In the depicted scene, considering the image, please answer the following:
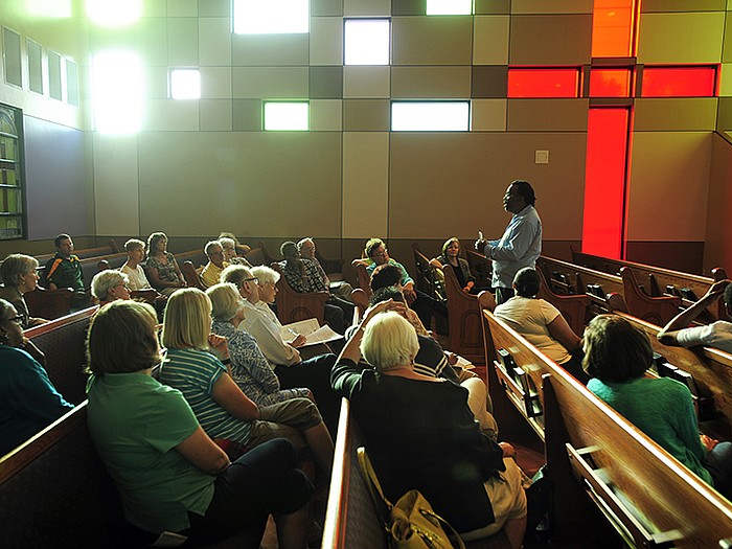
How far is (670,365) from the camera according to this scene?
2361mm

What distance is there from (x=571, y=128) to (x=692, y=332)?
6341mm

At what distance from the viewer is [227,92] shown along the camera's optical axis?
8343 mm

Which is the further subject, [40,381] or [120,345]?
[40,381]

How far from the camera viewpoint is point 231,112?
27.5ft

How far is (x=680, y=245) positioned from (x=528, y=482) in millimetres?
7234

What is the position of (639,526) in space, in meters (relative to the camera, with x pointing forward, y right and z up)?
(1.38, 0.64, -0.59)

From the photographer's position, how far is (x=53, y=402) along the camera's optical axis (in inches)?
79.9

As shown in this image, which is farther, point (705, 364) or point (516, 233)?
point (516, 233)

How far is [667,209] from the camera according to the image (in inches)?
328

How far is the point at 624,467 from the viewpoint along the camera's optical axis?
1528 millimetres

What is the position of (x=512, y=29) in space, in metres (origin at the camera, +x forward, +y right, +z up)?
(8.07, 2.01, 3.35)

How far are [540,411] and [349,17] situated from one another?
710 cm

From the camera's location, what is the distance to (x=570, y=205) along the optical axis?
8.31 m

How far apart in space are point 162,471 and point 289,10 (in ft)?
26.0

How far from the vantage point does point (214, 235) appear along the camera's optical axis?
339 inches

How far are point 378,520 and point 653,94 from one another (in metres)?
8.37

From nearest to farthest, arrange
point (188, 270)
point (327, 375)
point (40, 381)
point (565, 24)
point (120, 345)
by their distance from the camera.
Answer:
1. point (120, 345)
2. point (40, 381)
3. point (327, 375)
4. point (188, 270)
5. point (565, 24)

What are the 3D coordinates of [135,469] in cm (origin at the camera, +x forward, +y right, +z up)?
(159, -62, -52)

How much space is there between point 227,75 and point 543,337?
22.0 feet

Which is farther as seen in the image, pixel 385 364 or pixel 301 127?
pixel 301 127

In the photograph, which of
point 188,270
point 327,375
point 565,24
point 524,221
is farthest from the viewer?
point 565,24

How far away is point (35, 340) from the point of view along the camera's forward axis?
2.72 metres
